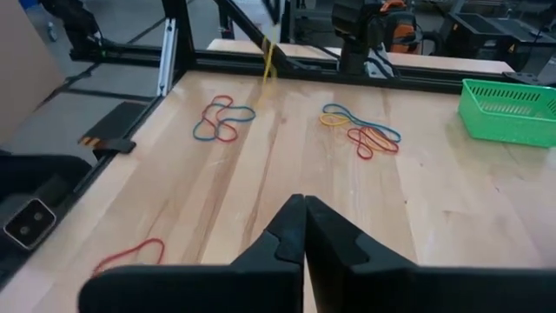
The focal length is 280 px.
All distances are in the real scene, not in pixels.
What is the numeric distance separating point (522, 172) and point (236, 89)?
0.49 m

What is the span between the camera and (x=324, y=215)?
0.280ft

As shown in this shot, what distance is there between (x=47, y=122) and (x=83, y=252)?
1884mm

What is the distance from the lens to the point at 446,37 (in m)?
2.05

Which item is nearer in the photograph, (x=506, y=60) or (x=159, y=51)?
(x=159, y=51)

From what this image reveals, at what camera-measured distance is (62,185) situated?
347mm

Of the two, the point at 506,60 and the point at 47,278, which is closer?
the point at 47,278

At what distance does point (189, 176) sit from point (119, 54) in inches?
16.39

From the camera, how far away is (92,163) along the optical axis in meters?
0.41

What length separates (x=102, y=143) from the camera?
425mm

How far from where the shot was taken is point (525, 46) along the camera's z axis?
1.70 m

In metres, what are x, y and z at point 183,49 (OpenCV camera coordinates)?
(-0.197, -0.226, 0.582)

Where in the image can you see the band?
(267, 60)

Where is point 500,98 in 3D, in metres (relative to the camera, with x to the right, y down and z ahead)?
(0.400, -0.107, 0.503)

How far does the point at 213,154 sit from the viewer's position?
424mm

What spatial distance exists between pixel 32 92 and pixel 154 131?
1.97 metres

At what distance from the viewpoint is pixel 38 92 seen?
72.67 inches

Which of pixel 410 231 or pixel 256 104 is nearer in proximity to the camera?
pixel 410 231
